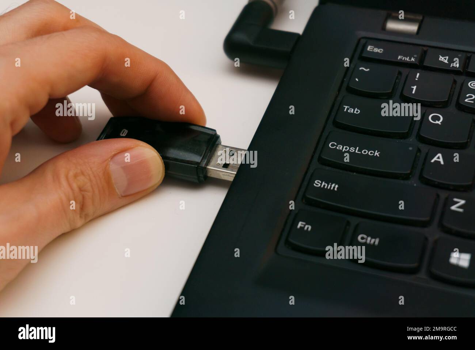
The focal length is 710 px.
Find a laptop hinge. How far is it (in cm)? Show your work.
Position in the image: (403, 23)
Opposite edges: (385, 23), (420, 23)
Span in pixels = 420 - 385 = 35 px
Real span ≈ 1.2 cm
Distance from the camera = focal length × real span / span in pixels = 710 × 1.2 / 35 = 24.3 cm
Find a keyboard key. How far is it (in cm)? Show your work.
Position in the image: (371, 196)
Opposite edges: (307, 186), (432, 208)
Span in pixels = √((432 - 307)² + (208 - 186)²) = 127 px
Real span ≈ 3.6 cm
Distance from the camera = focal length × real span / span in pixels = 710 × 3.6 / 127 = 20.1 cm
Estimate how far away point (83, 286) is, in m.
0.213
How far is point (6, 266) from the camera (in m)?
0.205
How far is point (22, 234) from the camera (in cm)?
20.8
